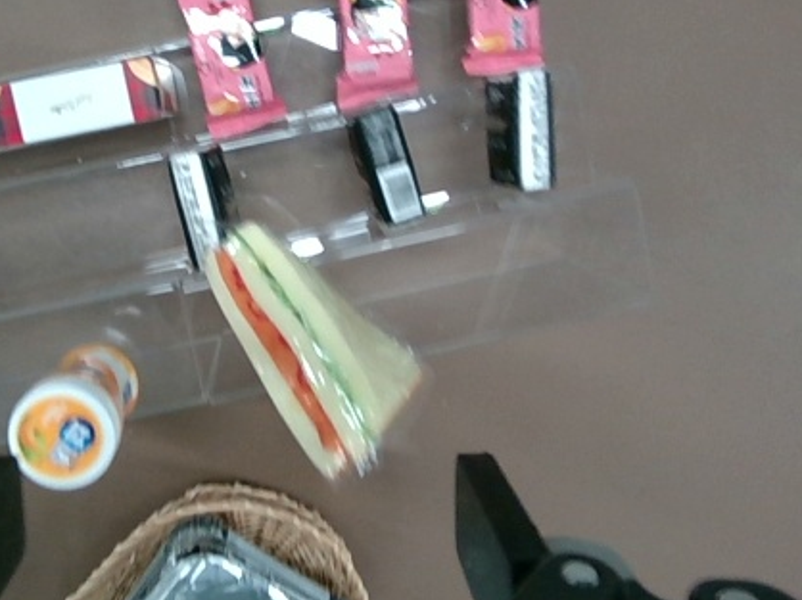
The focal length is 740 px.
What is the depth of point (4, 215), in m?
0.59
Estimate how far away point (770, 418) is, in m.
0.63
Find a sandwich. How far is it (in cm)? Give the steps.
Pixel: (336, 378)
Endpoints: (266, 388), (342, 297)
Apparent size = √((342 − 266)² + (388 − 297)²) = 119 px
Real size ≈ 6.5 cm
Distance from the camera = focal length × real size / apparent size = 740 × 6.5 / 119 = 40.4 cm
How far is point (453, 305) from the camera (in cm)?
60.9
